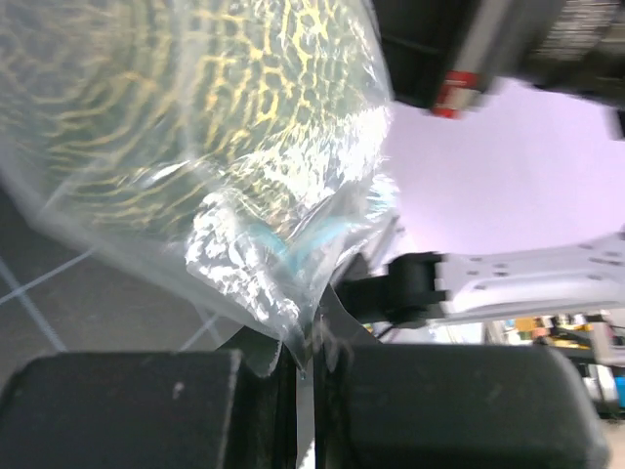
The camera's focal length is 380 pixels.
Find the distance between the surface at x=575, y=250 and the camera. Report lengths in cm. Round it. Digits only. 41
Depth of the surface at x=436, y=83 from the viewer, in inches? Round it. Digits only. 7
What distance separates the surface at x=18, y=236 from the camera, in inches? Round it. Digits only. 9
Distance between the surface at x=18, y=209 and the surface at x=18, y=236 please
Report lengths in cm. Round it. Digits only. 2
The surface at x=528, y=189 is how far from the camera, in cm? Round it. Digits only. 67
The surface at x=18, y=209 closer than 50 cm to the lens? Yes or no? yes
